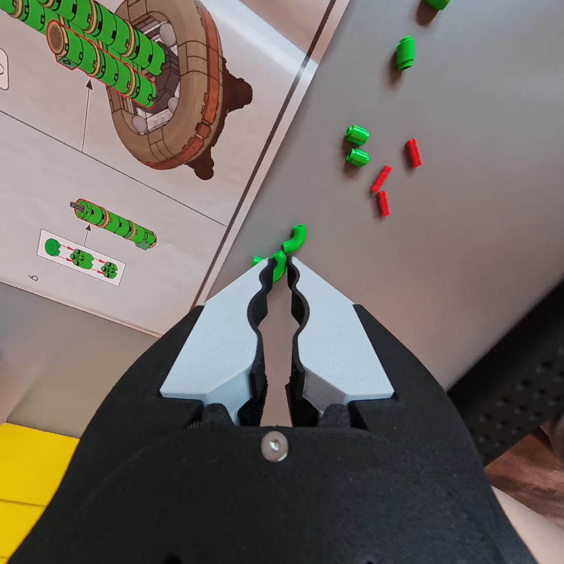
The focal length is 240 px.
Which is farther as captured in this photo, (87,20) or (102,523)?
(87,20)

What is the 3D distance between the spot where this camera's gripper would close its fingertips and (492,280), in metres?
0.164

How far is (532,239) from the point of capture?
6.66 inches

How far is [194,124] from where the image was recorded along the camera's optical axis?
121 mm

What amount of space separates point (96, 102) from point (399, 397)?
0.179 meters

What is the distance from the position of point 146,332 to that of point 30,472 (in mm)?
140

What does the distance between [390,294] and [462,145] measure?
10.2 cm

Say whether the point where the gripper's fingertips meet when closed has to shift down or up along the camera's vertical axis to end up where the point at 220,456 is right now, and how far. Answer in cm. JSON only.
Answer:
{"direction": "down", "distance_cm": 5.0}

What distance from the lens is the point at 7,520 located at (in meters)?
0.156

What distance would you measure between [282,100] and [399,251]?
0.118 meters

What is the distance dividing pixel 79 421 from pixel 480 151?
363 mm

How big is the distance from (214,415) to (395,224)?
0.501ft

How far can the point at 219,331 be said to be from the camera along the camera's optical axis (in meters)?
0.084

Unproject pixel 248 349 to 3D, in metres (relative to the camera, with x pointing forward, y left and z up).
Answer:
(0.077, 0.011, -0.022)

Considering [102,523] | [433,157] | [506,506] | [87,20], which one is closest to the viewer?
[102,523]

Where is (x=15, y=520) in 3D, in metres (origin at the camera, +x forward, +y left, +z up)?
(0.157, 0.177, -0.158)

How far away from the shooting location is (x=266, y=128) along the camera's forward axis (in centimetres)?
12.4

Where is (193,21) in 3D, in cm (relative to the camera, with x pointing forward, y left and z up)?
(10.3, 3.9, 11.4)

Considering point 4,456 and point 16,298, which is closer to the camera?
point 16,298

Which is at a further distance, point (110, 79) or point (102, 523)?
point (110, 79)

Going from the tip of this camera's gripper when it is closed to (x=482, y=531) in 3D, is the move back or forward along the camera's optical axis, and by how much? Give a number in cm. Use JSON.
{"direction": "back", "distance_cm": 11.1}

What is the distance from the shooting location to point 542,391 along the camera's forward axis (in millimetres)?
206

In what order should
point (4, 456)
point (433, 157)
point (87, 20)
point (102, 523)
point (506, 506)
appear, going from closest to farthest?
point (102, 523) → point (87, 20) → point (433, 157) → point (4, 456) → point (506, 506)

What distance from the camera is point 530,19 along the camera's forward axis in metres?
0.119

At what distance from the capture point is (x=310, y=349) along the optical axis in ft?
0.251

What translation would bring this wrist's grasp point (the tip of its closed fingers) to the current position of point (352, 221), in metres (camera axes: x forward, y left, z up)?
(0.002, -0.047, 0.025)

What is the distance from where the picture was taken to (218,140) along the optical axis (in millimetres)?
125
